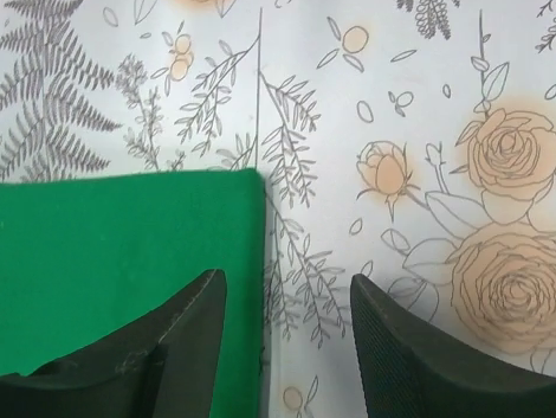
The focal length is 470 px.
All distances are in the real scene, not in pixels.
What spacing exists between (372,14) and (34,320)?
0.18 m

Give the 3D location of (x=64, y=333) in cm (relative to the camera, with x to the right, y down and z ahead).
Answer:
(-8.9, 5.2, 19.3)

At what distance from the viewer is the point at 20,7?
247 mm

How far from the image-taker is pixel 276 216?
176 mm

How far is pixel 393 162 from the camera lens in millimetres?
155

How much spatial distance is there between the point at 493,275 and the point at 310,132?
0.08 m

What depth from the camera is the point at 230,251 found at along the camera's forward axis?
17.0 centimetres

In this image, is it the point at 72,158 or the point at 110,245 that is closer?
the point at 110,245

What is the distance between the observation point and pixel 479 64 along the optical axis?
0.470ft

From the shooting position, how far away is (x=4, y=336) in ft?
0.69

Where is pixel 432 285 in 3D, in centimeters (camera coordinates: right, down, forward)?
(5.0, 2.5, 14.9)

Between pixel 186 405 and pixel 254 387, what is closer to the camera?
pixel 186 405

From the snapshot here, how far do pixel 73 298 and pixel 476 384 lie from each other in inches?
6.75

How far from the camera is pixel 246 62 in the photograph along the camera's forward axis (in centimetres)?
18.3

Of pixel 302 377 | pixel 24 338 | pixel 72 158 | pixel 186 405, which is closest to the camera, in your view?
pixel 186 405

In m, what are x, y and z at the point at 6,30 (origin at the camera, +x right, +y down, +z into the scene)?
(-0.145, -0.095, 0.252)

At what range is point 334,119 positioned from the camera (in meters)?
0.17

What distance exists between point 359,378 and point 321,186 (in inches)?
2.71

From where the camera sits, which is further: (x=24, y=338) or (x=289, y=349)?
(x=24, y=338)

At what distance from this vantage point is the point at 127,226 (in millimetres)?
183

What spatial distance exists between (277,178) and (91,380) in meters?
0.12

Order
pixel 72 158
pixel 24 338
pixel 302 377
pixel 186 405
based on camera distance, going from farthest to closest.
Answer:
pixel 72 158
pixel 24 338
pixel 302 377
pixel 186 405

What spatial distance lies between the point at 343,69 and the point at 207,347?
0.10 meters
